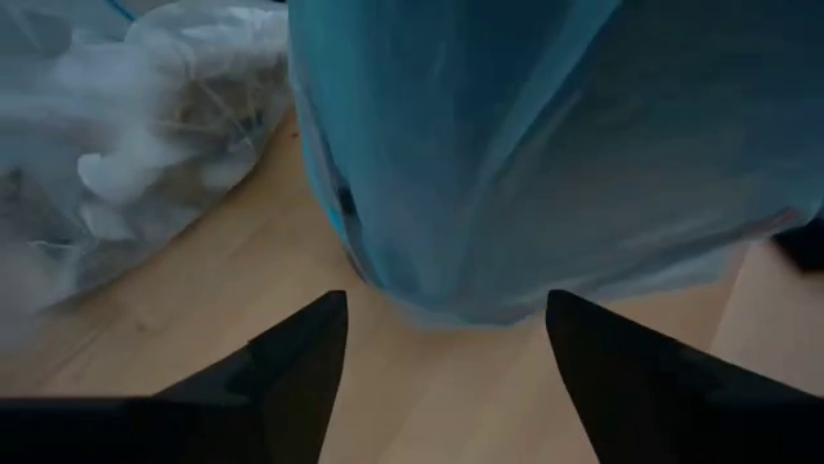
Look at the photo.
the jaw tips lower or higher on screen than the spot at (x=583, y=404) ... higher
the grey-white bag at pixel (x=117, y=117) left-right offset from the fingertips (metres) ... 0.19 left
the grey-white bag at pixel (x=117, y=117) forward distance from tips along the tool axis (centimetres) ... 16
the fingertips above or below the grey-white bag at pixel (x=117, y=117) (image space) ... below
